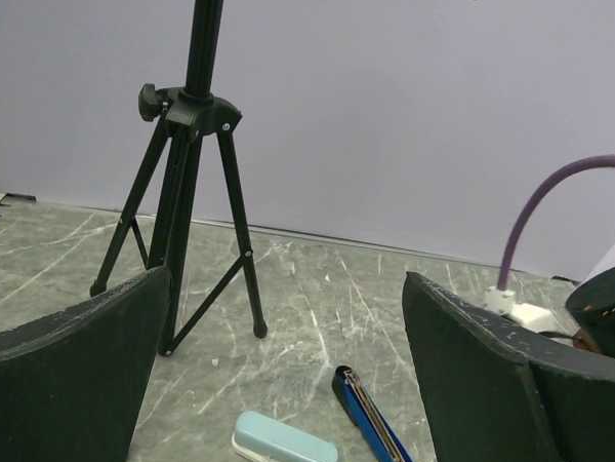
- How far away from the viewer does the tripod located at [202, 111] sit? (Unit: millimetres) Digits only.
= 293
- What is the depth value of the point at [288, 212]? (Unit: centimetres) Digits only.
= 75.0
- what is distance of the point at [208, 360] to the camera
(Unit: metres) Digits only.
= 0.480
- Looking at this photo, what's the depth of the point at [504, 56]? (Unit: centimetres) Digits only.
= 62.6
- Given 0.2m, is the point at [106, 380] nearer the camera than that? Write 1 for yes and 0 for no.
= 1
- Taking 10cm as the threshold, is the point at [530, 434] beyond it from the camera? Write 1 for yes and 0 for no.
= 0
